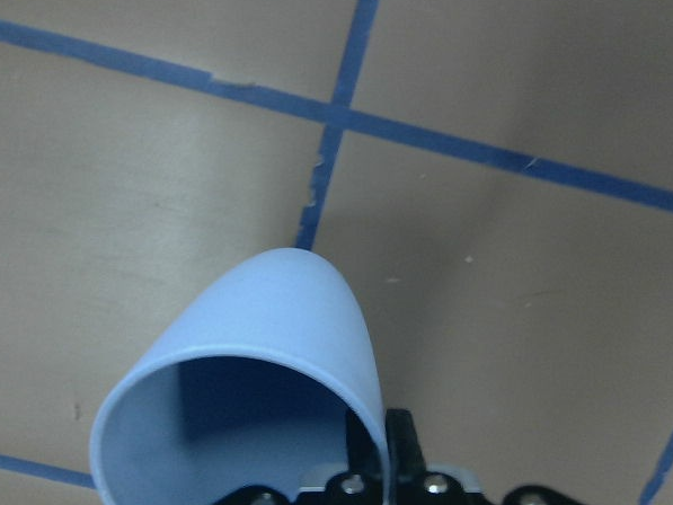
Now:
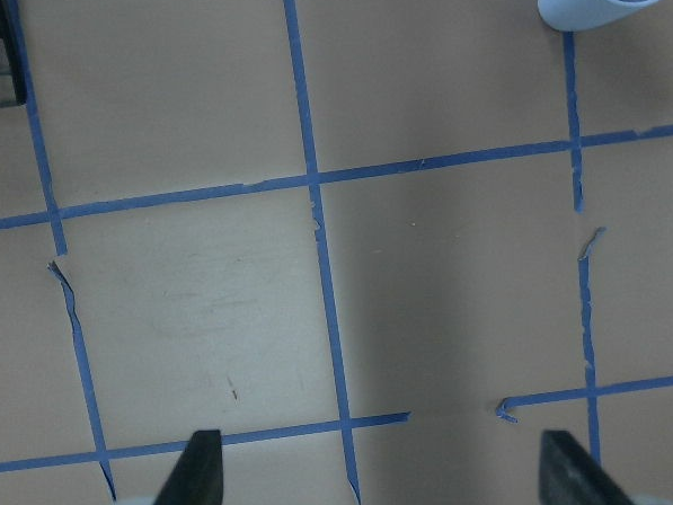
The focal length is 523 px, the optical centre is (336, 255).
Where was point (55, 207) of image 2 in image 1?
out of view
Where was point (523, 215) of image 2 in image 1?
[647, 313]
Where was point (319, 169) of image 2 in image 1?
[354, 104]
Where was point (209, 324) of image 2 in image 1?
[71, 289]
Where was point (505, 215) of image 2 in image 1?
[620, 302]
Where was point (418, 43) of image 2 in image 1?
out of view
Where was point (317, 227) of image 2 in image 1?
[311, 201]
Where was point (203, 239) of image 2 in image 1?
[107, 145]
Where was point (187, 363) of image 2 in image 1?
[15, 338]
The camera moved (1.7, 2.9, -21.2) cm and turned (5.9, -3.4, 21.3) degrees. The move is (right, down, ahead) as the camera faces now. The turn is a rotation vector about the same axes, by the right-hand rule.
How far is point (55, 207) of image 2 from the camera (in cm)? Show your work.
Same point in image 1: out of view, so can't triangulate
Depth ≈ 47.7 cm
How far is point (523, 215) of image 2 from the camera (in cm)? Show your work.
Same point in image 1: (647, 313)
Lens distortion: small
Without the rotation = (647, 313) rotated by (-5.9, 3.4, -21.3) degrees = (702, 241)
Disparity in x = 702 - 523 = 179 px
Pixels from centre = 702 - 336 = 366 px
Depth = (focal length × move right - pixels from centre × move ahead) / disparity = (523 × 1.7 - 366 × (-21.2)) / 179 = (889.1 - (-7759.2)) / 179 = 8648.3 / 179 = 48.3 cm
